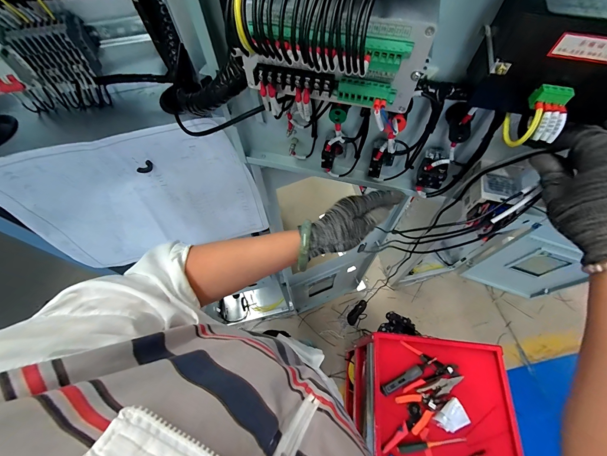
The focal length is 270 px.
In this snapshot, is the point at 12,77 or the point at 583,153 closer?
the point at 583,153

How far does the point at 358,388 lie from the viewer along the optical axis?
1140 millimetres

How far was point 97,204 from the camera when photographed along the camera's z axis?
50.1cm

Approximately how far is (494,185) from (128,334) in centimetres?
40.3

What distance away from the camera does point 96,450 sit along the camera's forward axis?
5.48 inches

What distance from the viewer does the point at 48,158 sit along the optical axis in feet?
1.280

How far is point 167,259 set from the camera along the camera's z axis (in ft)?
1.061

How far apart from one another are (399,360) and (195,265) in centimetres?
81.3

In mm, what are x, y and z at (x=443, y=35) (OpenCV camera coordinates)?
(126, -173, 242)

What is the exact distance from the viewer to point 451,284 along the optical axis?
5.858 ft

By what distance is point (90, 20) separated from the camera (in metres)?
0.388

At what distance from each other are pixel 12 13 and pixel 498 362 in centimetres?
134.9

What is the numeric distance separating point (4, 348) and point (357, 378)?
49.41 inches

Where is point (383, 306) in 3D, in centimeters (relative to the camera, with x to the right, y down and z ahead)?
(54.9, 53.8, 183.1)

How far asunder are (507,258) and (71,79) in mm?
1917

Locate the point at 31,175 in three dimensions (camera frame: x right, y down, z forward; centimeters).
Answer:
(-41.9, -8.1, 40.8)

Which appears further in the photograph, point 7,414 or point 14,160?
point 14,160

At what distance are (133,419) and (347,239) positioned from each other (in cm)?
26.5

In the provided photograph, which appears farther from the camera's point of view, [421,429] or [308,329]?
[308,329]

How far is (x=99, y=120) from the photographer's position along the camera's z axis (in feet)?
1.569

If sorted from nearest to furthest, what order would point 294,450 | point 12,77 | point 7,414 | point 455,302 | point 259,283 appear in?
point 7,414, point 294,450, point 12,77, point 259,283, point 455,302

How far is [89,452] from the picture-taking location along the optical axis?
0.451 ft

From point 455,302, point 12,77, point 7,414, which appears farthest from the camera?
point 455,302
